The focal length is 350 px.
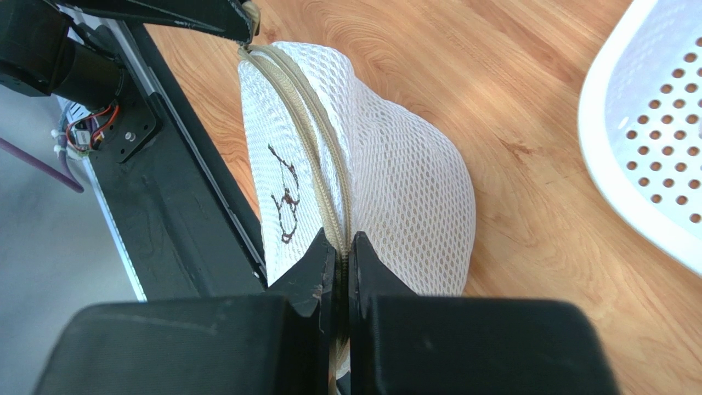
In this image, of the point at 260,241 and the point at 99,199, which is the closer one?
the point at 260,241

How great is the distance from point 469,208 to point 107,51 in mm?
474

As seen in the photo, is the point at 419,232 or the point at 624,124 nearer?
the point at 419,232

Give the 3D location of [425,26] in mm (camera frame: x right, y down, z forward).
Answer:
(68, -147, 303)

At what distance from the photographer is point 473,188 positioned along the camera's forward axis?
264 mm

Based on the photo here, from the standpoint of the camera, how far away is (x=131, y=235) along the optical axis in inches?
14.85

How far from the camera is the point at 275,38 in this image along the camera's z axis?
1.180ft

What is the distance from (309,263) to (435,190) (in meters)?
0.114

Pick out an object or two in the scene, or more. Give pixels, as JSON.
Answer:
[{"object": "zip", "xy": [307, 140]}]

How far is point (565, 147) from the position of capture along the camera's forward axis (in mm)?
247

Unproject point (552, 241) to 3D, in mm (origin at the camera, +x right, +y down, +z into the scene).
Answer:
(140, 31, 239)

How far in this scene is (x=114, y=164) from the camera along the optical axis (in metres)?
0.407

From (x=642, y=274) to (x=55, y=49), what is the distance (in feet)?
1.682

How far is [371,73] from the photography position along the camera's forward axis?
0.312m

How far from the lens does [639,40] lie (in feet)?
0.588

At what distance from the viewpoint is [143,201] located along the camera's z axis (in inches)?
14.98

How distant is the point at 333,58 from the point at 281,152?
0.051 meters

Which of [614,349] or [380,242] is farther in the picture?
[614,349]
